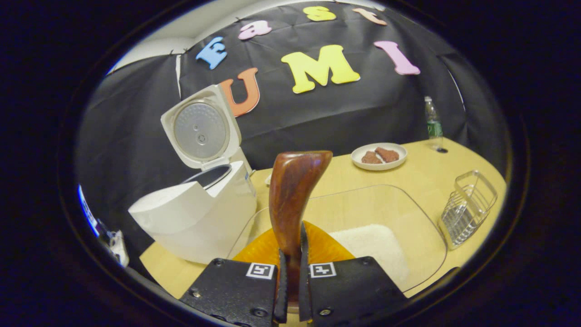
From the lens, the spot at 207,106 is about 12.6 in away.
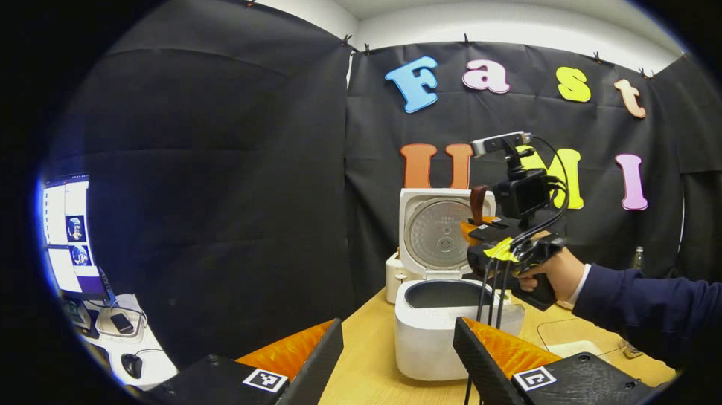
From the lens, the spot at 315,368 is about 3.4 in away.
